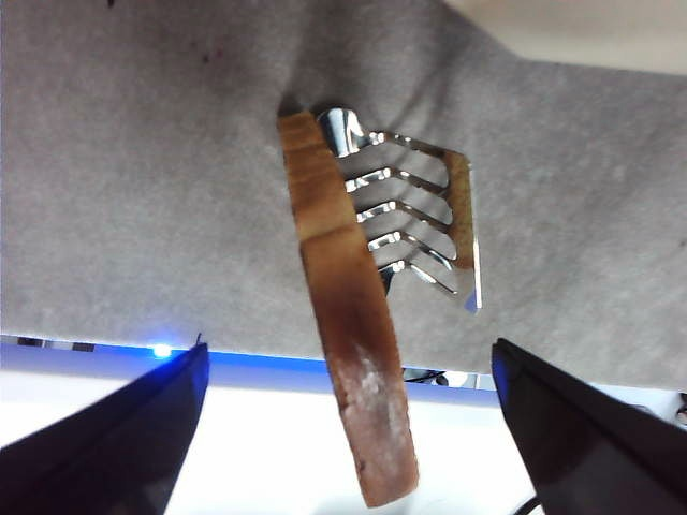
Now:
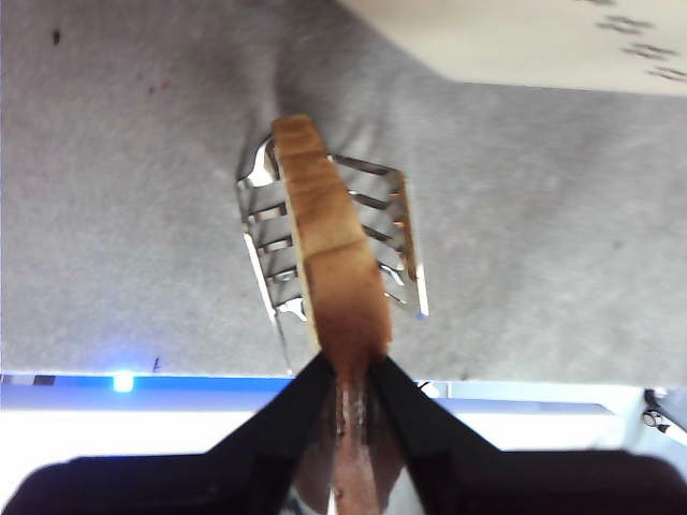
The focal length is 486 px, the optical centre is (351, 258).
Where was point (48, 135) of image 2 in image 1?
[100, 102]
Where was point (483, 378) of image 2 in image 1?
hidden
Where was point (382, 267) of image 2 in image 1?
[432, 254]
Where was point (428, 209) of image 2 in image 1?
[484, 195]
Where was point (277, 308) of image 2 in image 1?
hidden
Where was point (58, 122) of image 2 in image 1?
[110, 89]
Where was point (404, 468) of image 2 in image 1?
on the gripper
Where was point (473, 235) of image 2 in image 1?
[530, 225]
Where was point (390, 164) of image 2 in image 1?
[447, 146]
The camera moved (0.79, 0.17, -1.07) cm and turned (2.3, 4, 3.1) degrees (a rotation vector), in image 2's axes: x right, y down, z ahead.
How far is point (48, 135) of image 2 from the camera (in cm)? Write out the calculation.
Match in image 1: (100, 102)
Lens distortion: small
With the camera's turn undone = (100, 102) rotated by (-2.3, -4, -3.1) degrees = (51, 133)
Shift in x = 51 - 48 = 3 px, too small to triangulate
Depth ≈ 20.5 cm
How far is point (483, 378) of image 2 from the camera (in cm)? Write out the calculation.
Match in image 1: hidden, so can't triangulate
Depth ≈ 37.7 cm
